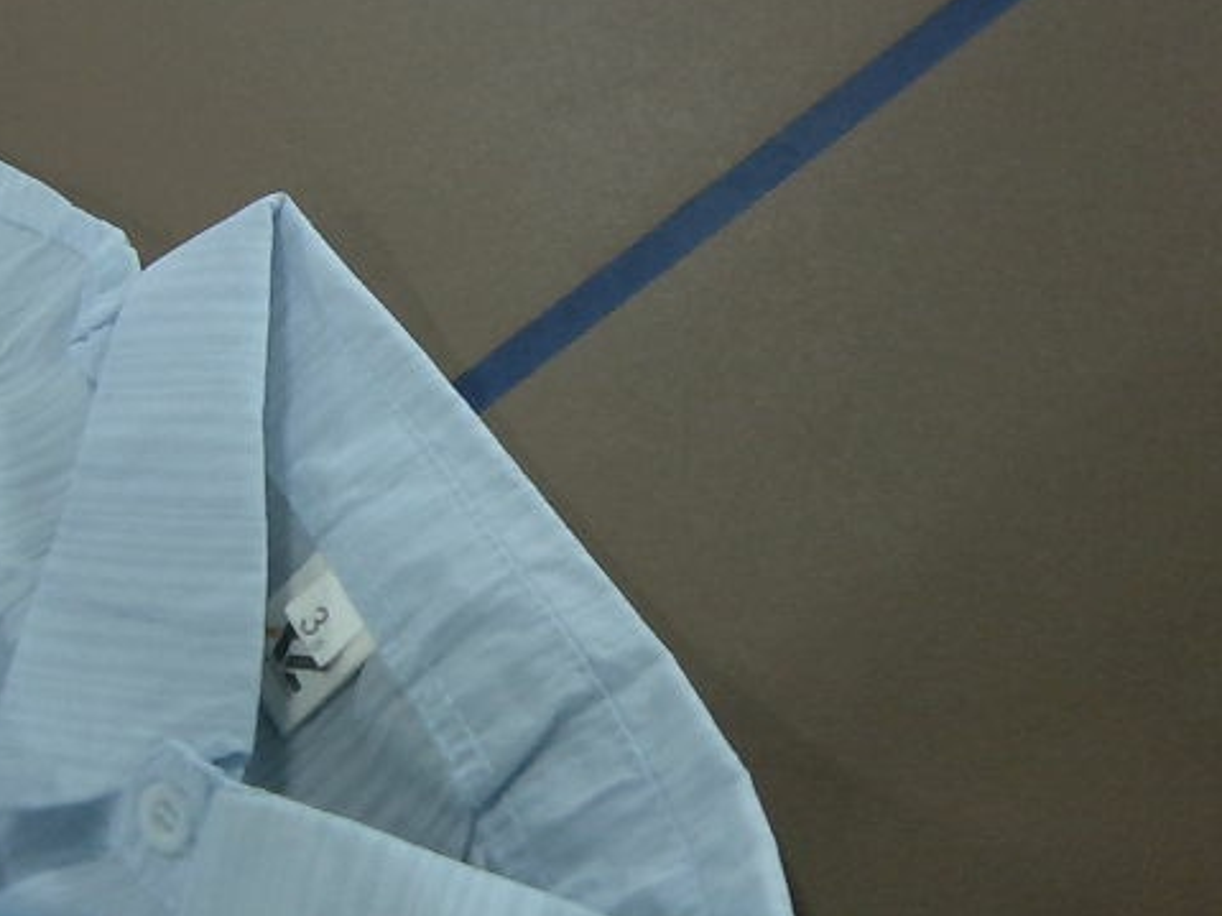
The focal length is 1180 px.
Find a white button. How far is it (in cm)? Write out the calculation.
Location: (167, 812)
Edges: (164, 782), (164, 853)
Apparent size = 853 - 782 = 71 px
Physical size ≈ 1.2 cm
Distance from the camera = focal length · physical size / apparent size = 1180 · 1.2 / 71 = 19.9 cm
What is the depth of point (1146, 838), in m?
0.174
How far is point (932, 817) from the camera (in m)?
0.184
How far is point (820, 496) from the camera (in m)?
0.211
